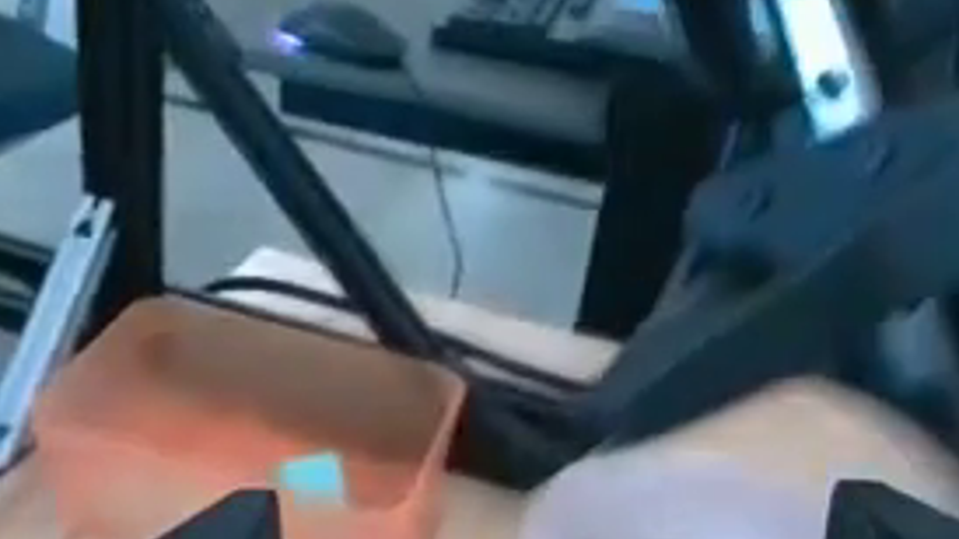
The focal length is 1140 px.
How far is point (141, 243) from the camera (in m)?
0.624
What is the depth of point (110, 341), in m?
0.581
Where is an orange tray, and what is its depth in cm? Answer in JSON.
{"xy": [211, 404], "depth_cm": 62.6}
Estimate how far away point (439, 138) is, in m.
0.991
